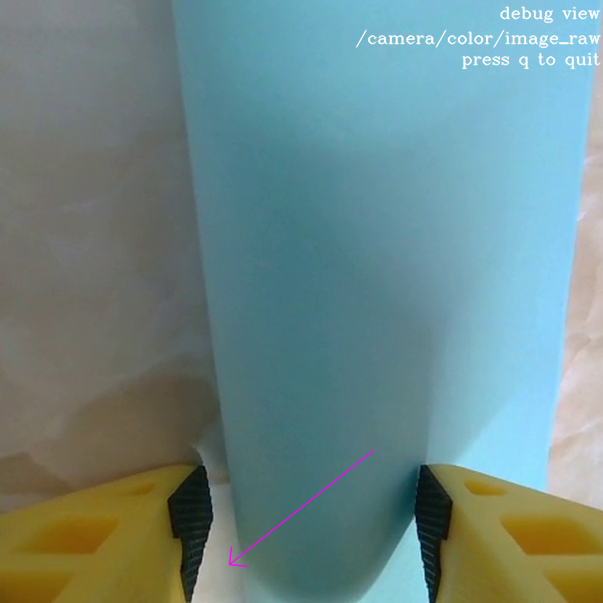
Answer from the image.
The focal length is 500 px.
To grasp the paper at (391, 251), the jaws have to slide right.
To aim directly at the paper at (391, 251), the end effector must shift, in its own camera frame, up.
